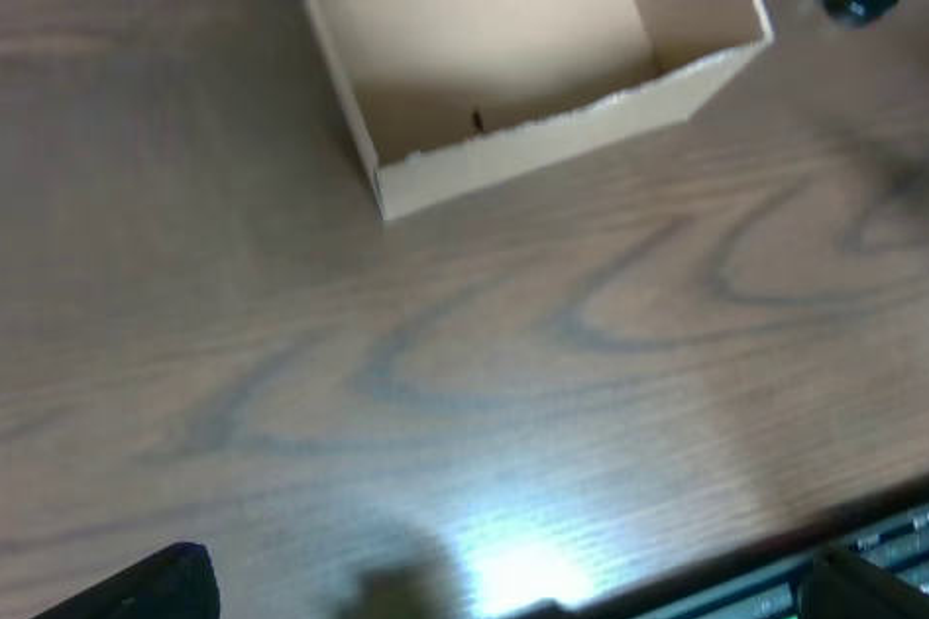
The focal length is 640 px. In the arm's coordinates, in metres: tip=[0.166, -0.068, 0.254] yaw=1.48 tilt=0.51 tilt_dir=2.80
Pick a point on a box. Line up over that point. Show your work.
Box: at (491, 87)
Going straight down, the gripper lands at: (434, 430)
Offset right in the picture ≈ 0.029 m
Offset up in the picture ≈ 0.197 m
Picture right, in the arm's axes = (cos(yaw), sin(yaw)) = (cos(1.48), sin(1.48)) = (0.091, 0.996)
Picture up, in the arm's axes = (-sin(yaw), cos(yaw)) = (-0.996, 0.091)
Move = offset right × picture right + offset up × picture up = 0.029 × (0.091, 0.996) + 0.197 × (-0.996, 0.091) = (-0.194, 0.047) m
Target = tip + move = (0.166, -0.068) + (-0.194, 0.047) = (-0.028, -0.021) m
Distance to move = √((-0.194)² + 0.047²) = 0.200 m
Lined up before moving (within 0.02 m)? 0.200 ≥ 0.02, so no
